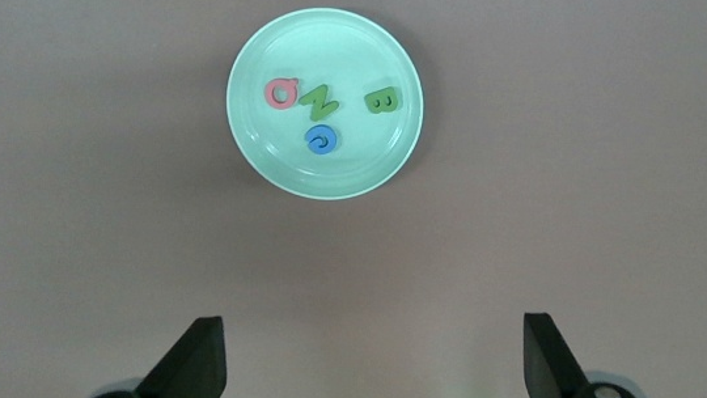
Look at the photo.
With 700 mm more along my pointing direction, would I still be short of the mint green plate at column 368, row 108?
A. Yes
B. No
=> B
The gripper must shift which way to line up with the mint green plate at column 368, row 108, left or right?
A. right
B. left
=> B
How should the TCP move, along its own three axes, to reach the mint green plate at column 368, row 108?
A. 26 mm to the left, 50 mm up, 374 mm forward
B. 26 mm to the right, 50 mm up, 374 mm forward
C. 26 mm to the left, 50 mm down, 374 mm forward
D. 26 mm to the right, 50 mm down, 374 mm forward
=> A
